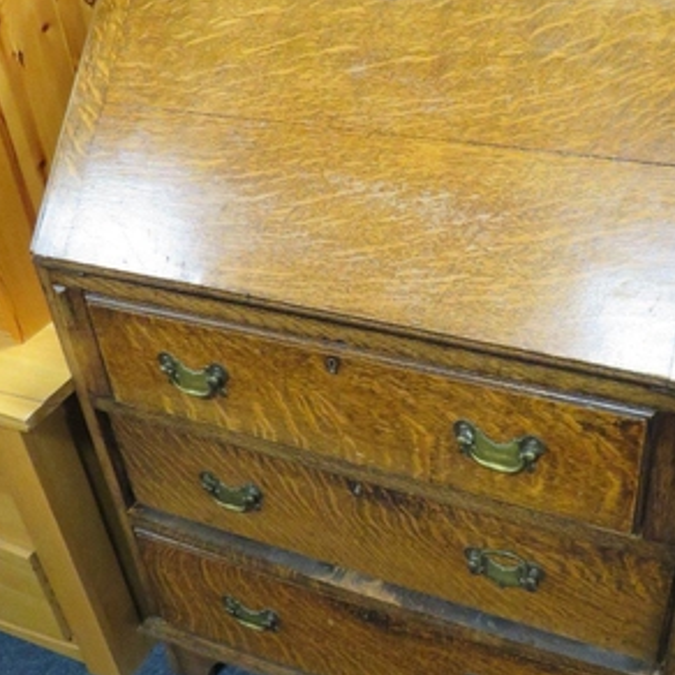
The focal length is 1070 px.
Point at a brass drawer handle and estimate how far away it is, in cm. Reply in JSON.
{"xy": [498, 449], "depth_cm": 111.1}
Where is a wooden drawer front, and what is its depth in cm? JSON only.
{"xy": [384, 412], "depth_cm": 116.1}
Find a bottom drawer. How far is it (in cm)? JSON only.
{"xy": [403, 657], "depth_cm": 140.9}
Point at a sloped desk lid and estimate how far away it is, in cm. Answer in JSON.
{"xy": [451, 132], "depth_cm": 111.2}
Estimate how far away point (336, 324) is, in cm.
110.4
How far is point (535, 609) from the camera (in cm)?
125.1
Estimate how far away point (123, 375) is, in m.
1.311
